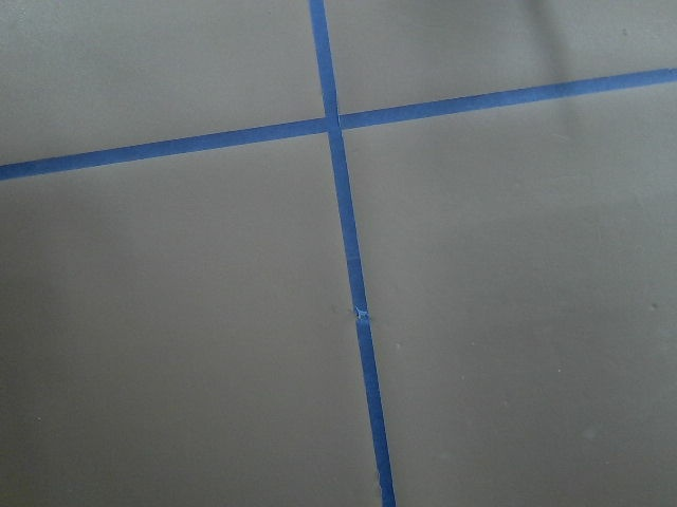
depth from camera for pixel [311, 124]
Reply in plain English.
Pixel [311, 124] is at a depth of 334mm.

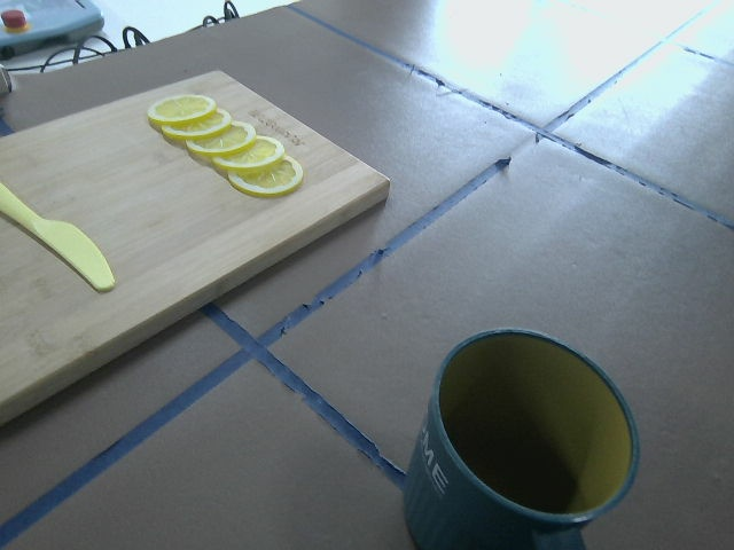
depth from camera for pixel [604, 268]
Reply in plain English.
Pixel [604, 268] is at a depth of 422mm.

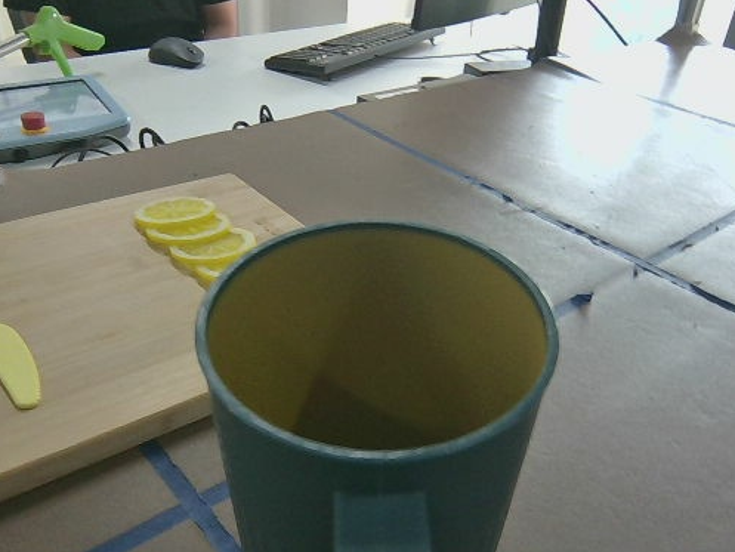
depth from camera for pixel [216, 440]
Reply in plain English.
Pixel [216, 440] is at a depth of 344mm.

